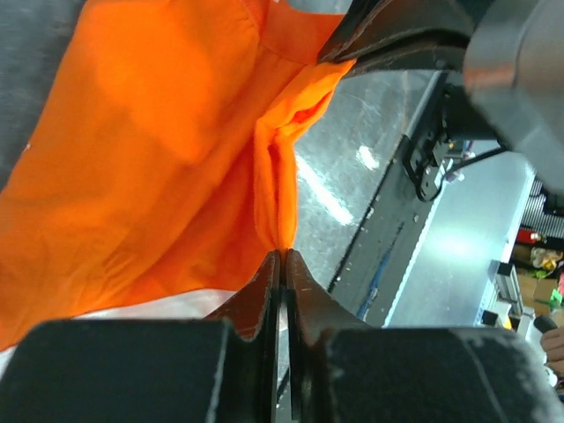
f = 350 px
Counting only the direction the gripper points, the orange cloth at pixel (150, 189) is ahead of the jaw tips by 38 millimeters.
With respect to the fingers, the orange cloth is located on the left.
